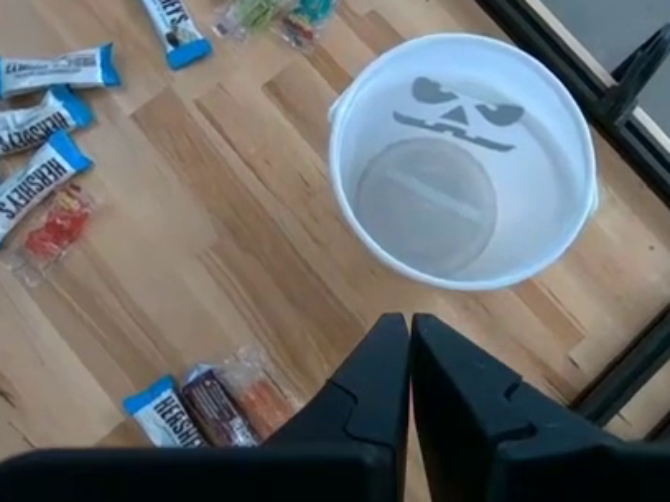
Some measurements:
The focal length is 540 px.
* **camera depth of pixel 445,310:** 392 millimetres
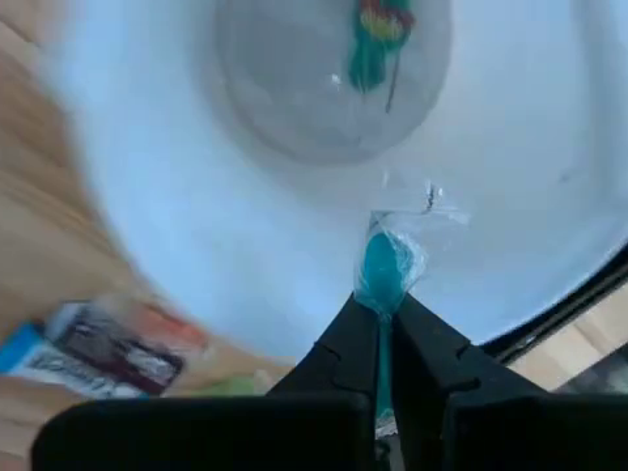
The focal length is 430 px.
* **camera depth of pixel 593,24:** 117 millimetres
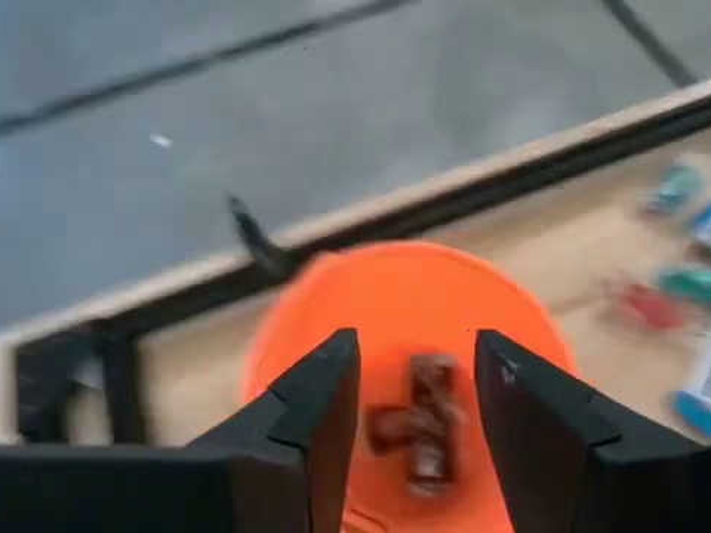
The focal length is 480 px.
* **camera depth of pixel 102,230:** 1472 millimetres
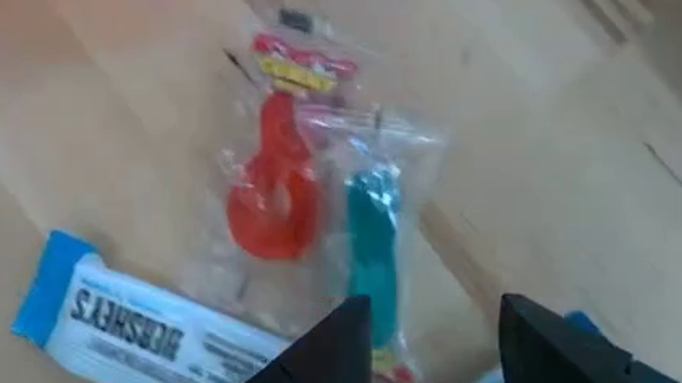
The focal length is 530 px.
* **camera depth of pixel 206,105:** 150 millimetres
